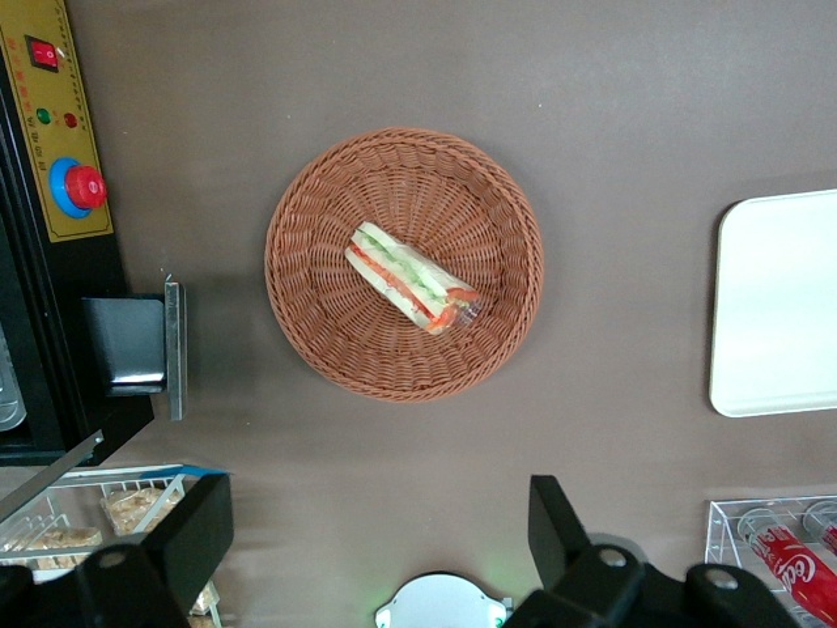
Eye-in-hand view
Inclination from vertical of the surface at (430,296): 53 degrees
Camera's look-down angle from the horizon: 73 degrees
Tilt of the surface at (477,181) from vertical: 26 degrees
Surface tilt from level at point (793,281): 1 degree
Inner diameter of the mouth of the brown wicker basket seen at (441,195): 27 cm
